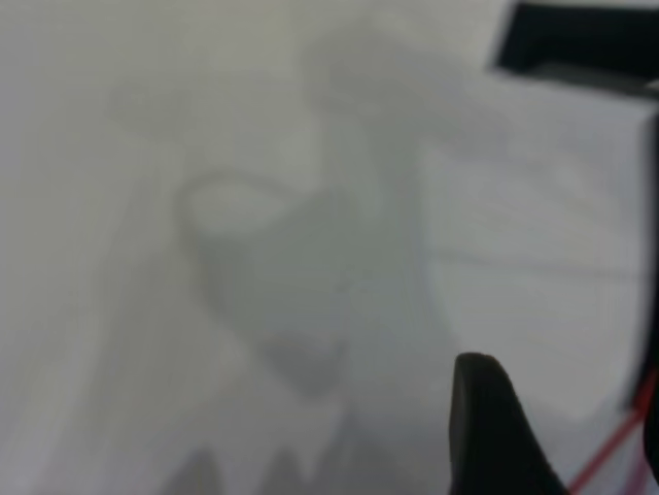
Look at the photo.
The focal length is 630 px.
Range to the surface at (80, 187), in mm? approximately 260 mm
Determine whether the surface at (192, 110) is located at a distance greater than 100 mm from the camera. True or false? true
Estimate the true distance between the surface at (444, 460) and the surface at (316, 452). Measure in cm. approximately 5.8 cm
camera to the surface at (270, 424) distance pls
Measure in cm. approximately 25.6 cm
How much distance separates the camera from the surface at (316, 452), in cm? approximately 25.9 cm
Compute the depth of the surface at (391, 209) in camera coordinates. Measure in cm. approximately 31.8 cm
